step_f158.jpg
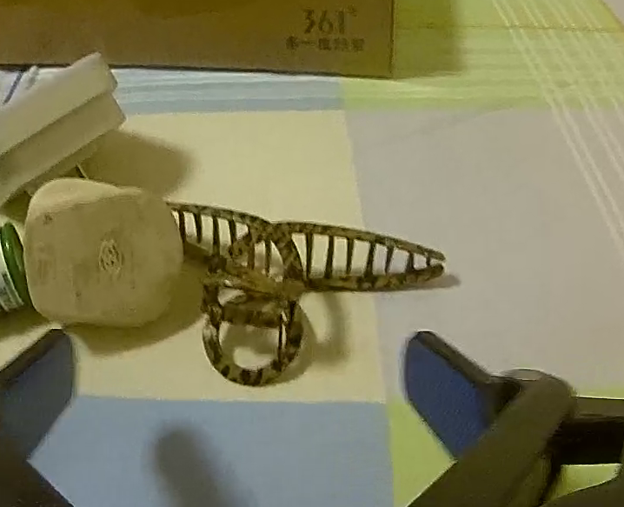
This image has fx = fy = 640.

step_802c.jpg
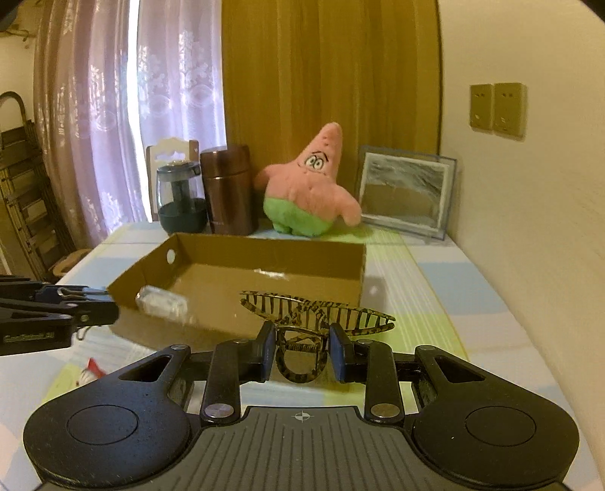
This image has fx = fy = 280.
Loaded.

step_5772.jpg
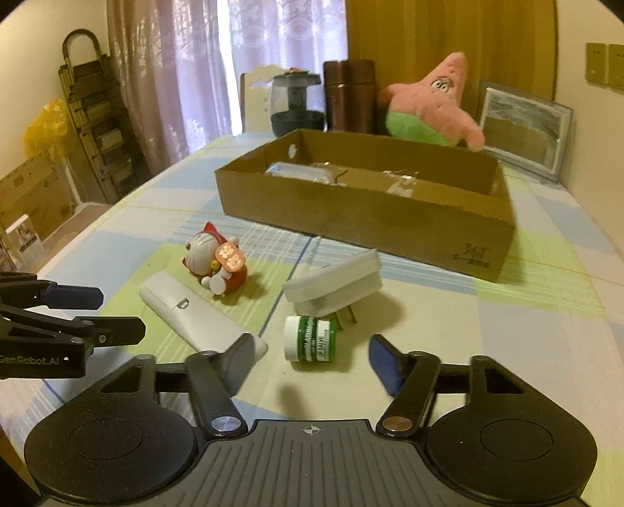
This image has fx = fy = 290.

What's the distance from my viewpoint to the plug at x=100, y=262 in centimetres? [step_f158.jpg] 19.1 cm.
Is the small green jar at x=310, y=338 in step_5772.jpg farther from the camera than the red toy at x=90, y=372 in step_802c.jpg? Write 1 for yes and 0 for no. 0
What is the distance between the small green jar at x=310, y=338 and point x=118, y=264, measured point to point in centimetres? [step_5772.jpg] 26.7 cm.
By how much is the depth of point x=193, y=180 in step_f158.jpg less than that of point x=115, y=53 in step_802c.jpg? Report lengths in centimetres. 75.9 cm.
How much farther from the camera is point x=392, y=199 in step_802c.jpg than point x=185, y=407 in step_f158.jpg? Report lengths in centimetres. 38.3 cm.
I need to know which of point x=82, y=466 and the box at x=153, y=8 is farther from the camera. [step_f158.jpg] The box at x=153, y=8.
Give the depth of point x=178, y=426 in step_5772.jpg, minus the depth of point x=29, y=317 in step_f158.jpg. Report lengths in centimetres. -15.9 cm.
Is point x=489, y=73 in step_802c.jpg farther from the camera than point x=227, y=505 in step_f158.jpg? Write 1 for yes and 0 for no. 1
